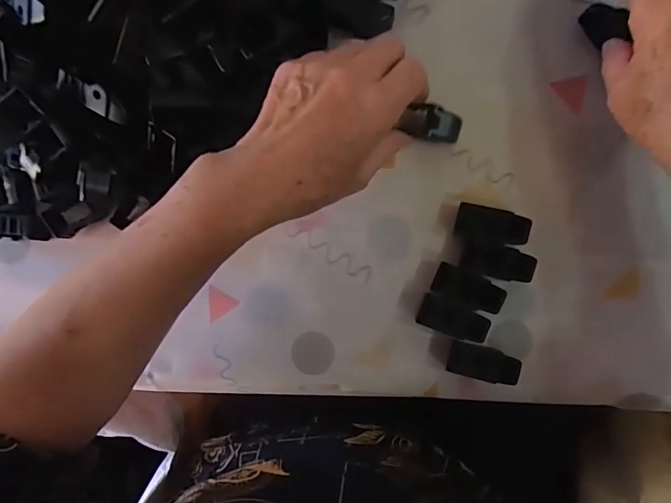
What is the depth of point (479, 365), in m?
0.313
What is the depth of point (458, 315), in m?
0.315
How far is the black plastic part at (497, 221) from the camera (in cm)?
31.8
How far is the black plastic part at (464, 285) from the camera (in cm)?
32.2
